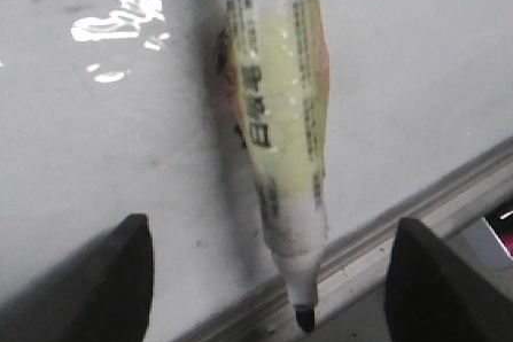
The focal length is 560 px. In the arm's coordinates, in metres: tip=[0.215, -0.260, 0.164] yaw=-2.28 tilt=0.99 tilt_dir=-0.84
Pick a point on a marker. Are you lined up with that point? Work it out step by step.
Marker: at (281, 130)
Going straight down, the gripper lands at: (240, 305)
Offset right in the image ≈ -0.001 m
Offset up in the image ≈ 0.024 m
Image right, in the arm's axes = (cos(yaw), sin(yaw)) = (cos(-2.28), sin(-2.28)) = (-0.651, -0.759)
Image up, in the arm's axes = (-sin(yaw), cos(yaw)) = (0.759, -0.651)
Move = offset right × image right + offset up × image up = -0.001 × (-0.651, -0.759) + 0.024 × (0.759, -0.651) = (0.019, -0.015) m
New position = tip + move = (0.215, -0.260) + (0.019, -0.015) = (0.234, -0.275) m
Length of the move = √(0.019² + (-0.015)²) = 0.024 m
Lined up (within 0.02 m)? 0.024 ≥ 0.02, so no
